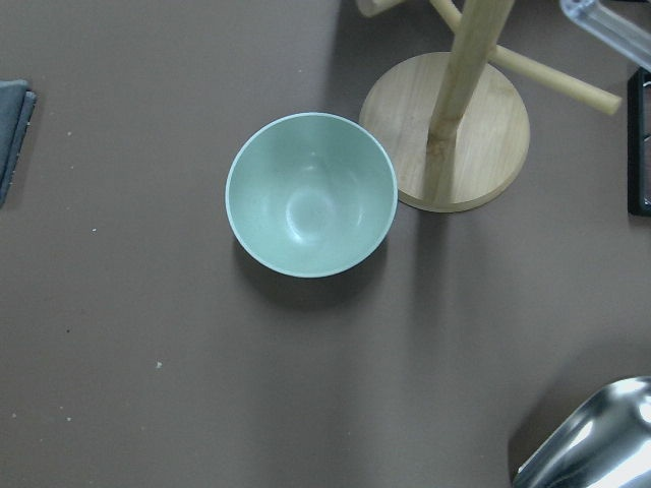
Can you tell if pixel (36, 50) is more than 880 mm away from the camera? nope
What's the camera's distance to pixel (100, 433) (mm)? 395 mm
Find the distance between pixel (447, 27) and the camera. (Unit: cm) 45.2 cm
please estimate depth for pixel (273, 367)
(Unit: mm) 397 mm
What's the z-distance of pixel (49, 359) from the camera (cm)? 41.2 cm
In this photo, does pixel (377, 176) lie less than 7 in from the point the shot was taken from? nope
